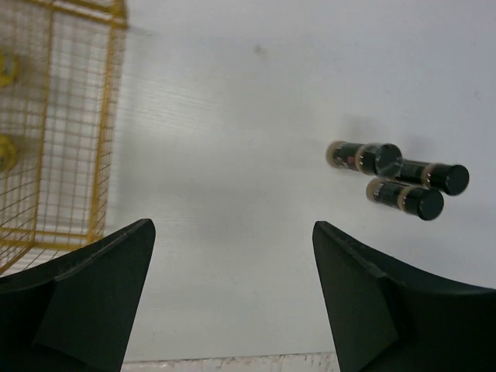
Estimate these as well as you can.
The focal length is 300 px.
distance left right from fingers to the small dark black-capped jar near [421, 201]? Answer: 0.220 m to the right, roughly.
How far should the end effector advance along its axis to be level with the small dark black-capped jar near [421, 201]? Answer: About 0.142 m.
